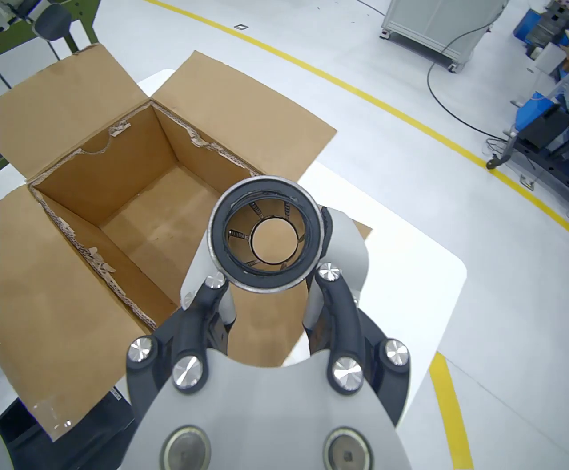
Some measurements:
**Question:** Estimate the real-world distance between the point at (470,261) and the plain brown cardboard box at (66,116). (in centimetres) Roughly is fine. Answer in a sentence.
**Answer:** The plain brown cardboard box at (66,116) lies at a distance from the point at (470,261) of about 163 centimetres.

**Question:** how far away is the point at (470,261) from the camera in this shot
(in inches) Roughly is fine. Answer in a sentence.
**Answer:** The camera sees the point at (470,261) at a depth of 43 inches.

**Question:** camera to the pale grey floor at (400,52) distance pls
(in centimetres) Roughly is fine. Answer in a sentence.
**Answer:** From where the picture was taken, the pale grey floor at (400,52) is about 199 centimetres away.

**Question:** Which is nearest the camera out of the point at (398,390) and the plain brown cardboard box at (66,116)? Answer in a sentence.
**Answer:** In the comparison between the point at (398,390) and the plain brown cardboard box at (66,116), the closer to the camera is the point at (398,390).

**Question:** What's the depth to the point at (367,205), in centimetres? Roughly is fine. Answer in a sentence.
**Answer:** The range from the camera to the point at (367,205) is 48 centimetres.

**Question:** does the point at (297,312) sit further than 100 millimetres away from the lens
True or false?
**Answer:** true

